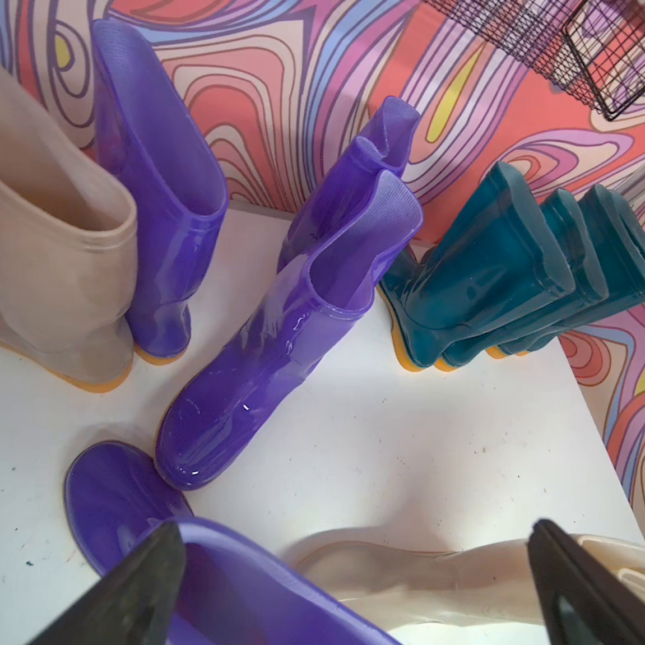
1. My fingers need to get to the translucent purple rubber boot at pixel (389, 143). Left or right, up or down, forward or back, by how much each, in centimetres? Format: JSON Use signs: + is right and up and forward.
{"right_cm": 3.4, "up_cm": 7.4, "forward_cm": 34.8}
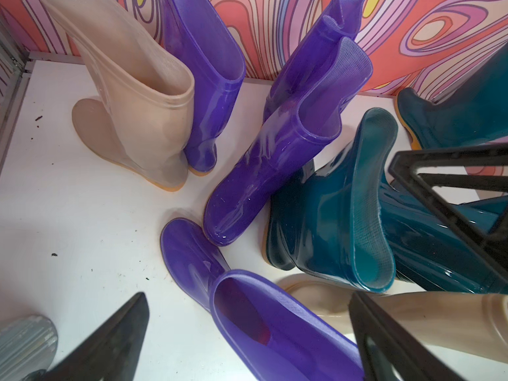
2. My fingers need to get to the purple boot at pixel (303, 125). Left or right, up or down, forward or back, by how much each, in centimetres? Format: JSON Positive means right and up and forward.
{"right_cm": 5.9, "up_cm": 3.1, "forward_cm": 17.3}
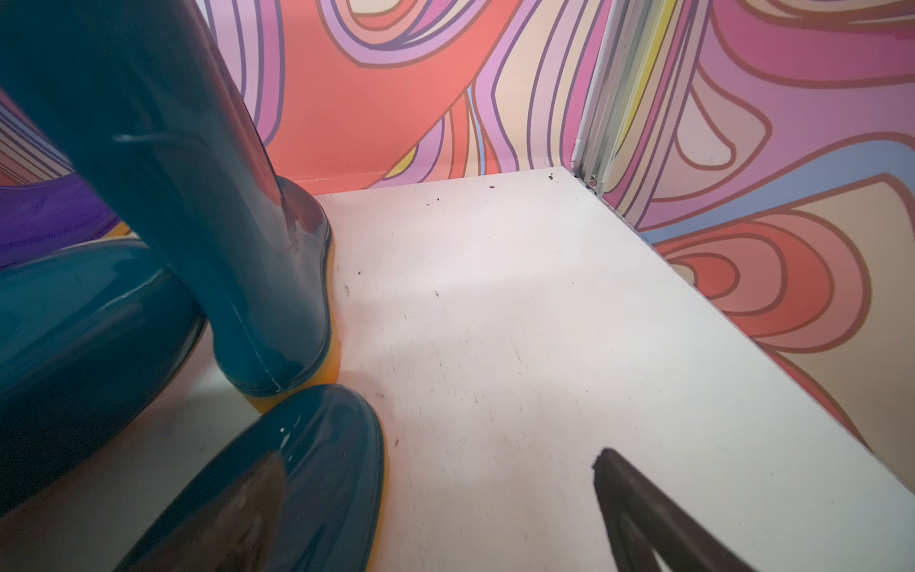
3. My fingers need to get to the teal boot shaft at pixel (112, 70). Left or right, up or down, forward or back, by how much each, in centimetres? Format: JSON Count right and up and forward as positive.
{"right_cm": -8.5, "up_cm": 9.7, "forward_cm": 3.2}
